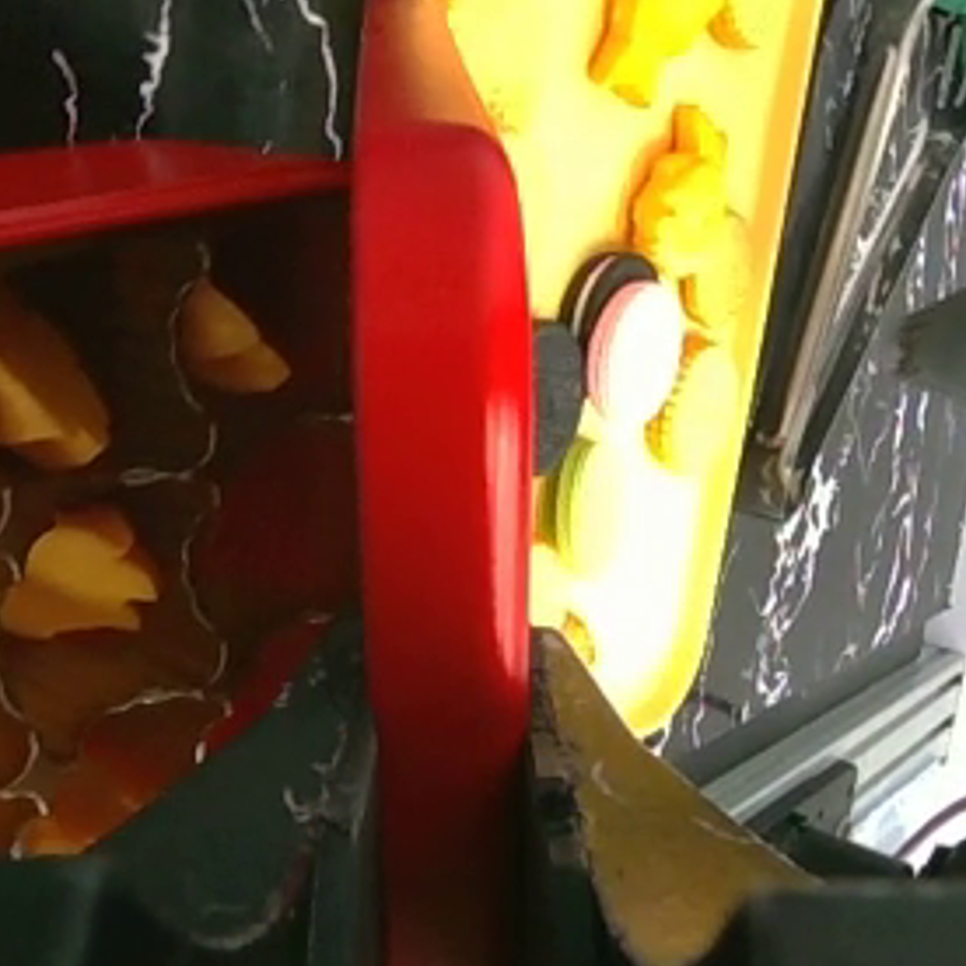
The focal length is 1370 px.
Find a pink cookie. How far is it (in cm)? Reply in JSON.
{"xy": [635, 341], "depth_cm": 41.4}
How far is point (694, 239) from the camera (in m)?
0.44
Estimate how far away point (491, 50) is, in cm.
33.9
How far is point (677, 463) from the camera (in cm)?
47.2
